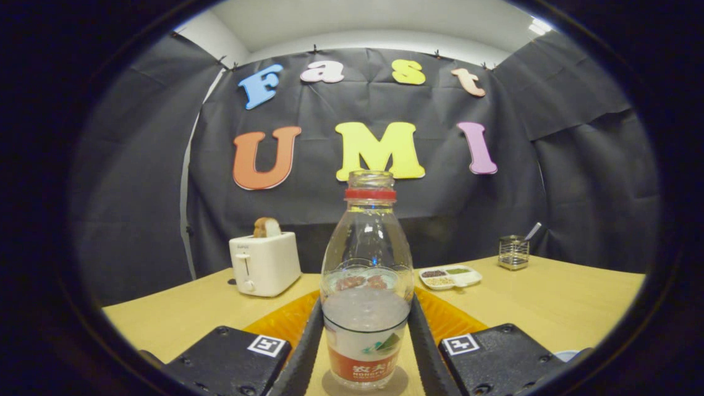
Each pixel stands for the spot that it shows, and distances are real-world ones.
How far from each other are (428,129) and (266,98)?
0.795 m

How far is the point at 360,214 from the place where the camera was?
109 millimetres

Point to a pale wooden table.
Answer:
(556, 306)

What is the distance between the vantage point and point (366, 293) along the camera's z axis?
9.4 centimetres

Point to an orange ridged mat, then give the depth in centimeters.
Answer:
(451, 314), 8.5 centimeters

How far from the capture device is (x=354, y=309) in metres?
0.092

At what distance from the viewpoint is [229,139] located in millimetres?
791

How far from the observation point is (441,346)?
55mm

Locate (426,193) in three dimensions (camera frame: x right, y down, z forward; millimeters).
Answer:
(277, -22, 719)

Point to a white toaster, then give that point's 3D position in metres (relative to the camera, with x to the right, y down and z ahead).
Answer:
(265, 262), at (-0.194, 0.160, 0.398)

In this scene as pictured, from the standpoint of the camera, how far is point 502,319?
18.3 centimetres

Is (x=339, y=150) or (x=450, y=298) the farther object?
(x=339, y=150)

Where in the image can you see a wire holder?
(513,251)

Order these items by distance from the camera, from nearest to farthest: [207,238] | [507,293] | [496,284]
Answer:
[507,293]
[496,284]
[207,238]

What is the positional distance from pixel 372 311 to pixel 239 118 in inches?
41.87

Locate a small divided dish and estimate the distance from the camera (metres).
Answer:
[449, 277], 0.416 metres

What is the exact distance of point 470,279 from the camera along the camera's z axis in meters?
0.376

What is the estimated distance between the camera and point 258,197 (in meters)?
0.729

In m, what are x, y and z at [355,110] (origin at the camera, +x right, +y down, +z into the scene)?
(0.011, -0.443, 0.820)

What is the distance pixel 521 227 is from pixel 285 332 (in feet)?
3.356

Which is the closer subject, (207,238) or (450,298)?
(450,298)

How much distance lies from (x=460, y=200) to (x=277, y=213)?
2.288 ft

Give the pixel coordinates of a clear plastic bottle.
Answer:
(368,275)
